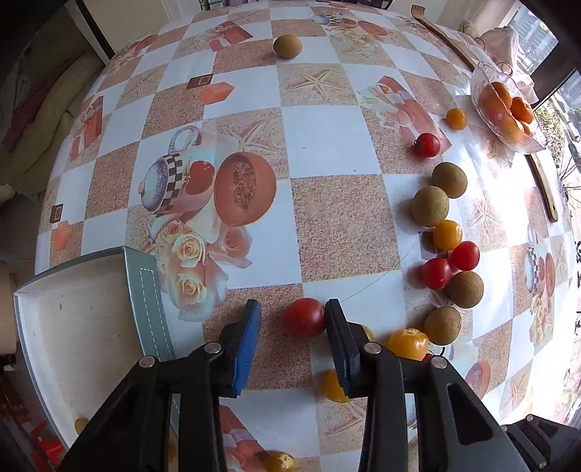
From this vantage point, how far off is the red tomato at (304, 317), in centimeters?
11.1

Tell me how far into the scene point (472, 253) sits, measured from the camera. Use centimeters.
11.4

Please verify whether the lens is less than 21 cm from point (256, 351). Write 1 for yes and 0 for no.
1

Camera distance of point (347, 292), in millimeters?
128

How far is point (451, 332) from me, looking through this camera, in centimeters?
10.0

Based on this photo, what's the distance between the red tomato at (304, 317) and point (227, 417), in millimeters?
92

